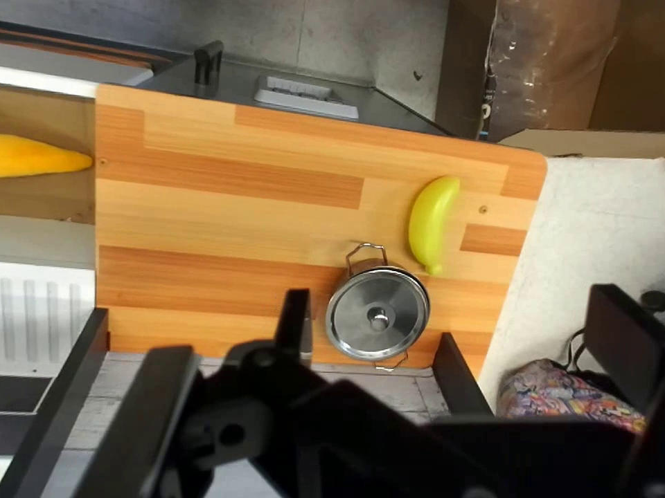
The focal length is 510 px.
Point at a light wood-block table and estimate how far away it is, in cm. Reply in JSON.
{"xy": [226, 228], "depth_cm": 45.9}
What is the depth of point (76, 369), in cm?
39.1
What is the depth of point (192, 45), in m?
0.923
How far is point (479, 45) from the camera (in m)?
0.722
